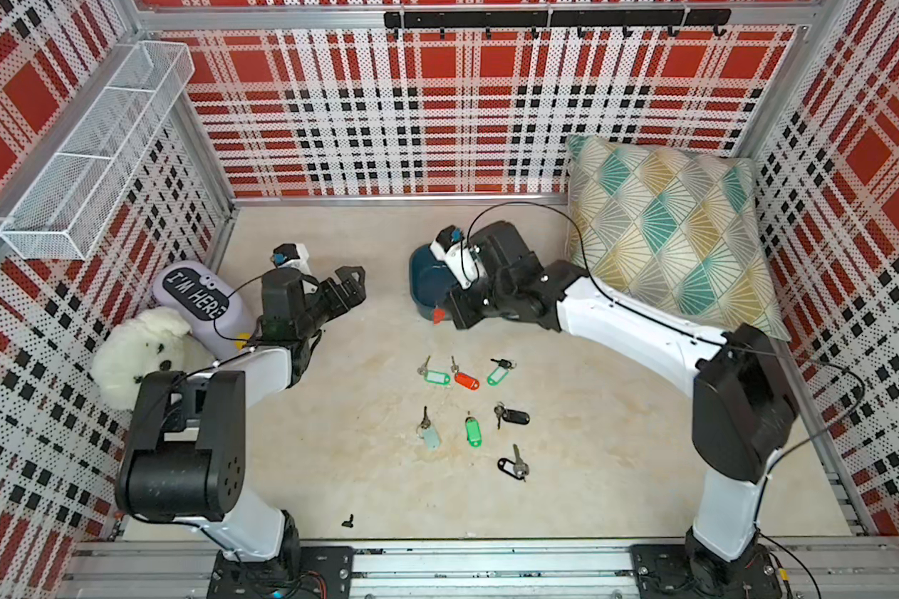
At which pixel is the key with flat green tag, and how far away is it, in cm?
(441, 378), 94.8 cm
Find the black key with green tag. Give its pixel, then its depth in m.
(498, 374), 0.954 m
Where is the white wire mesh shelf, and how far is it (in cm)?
(67, 209), 70.1 cm
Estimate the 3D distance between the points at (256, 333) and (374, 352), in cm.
28.5
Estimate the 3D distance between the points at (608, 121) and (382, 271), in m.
0.588
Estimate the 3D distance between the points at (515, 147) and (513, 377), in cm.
52.5
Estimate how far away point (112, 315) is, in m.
0.869
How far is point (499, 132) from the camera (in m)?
1.160
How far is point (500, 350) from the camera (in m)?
0.990
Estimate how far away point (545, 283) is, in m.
0.640
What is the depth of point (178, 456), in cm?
47.1
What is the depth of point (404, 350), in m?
0.985
